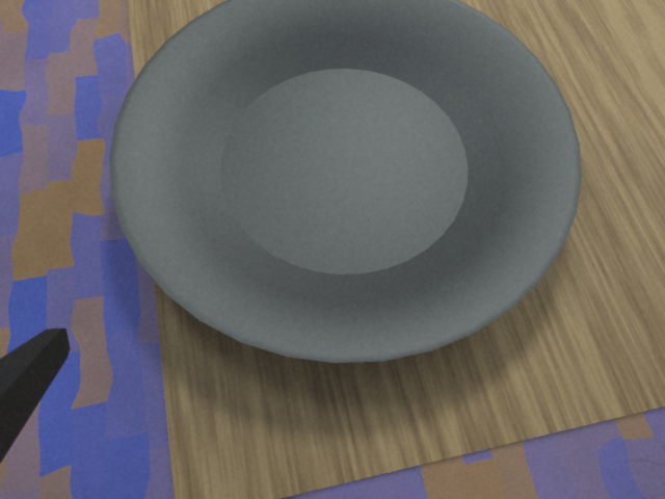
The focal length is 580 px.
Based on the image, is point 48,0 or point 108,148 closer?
point 108,148

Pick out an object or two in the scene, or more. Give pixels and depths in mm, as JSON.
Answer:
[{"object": "plate", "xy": [345, 174], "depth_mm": 245}]

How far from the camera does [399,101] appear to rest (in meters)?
0.262

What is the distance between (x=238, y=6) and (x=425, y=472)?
210 mm

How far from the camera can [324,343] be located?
195mm

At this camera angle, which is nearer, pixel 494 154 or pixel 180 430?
pixel 180 430

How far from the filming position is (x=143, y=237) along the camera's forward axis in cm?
21.2

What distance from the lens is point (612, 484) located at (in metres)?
0.195

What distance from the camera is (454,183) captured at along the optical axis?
243 millimetres

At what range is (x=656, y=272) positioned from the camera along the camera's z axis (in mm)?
229

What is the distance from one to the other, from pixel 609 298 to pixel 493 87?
0.331 feet

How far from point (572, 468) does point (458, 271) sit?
77 millimetres

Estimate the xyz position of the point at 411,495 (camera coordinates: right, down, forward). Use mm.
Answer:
(26, 82, 194)

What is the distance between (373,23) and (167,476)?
0.688ft

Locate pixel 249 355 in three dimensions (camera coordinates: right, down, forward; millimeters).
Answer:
(-30, 39, 214)

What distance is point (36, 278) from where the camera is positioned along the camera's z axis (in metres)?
0.229

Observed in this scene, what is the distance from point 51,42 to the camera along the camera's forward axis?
0.284 meters

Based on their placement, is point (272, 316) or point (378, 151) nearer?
point (272, 316)
